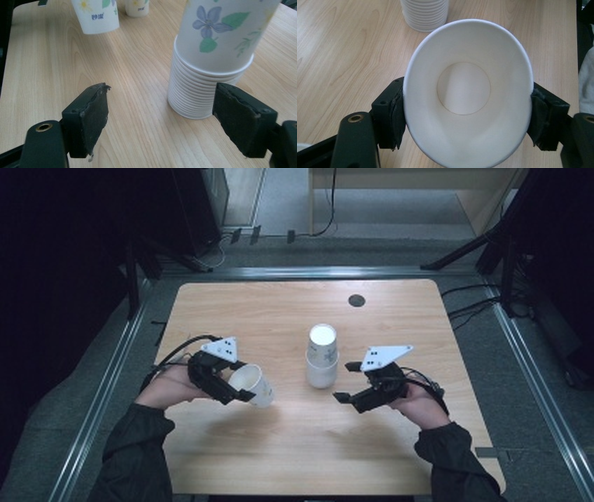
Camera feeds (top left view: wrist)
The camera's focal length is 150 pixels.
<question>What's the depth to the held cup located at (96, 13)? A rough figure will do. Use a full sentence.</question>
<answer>The range from the camera to the held cup located at (96, 13) is 196 millimetres.</answer>
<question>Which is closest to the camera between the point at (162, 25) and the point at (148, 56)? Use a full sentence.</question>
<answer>Of the two, the point at (162, 25) and the point at (148, 56), the one nearest the camera is the point at (148, 56).</answer>
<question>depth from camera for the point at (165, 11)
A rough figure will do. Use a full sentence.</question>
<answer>The point at (165, 11) appears at a camera distance of 358 millimetres.</answer>
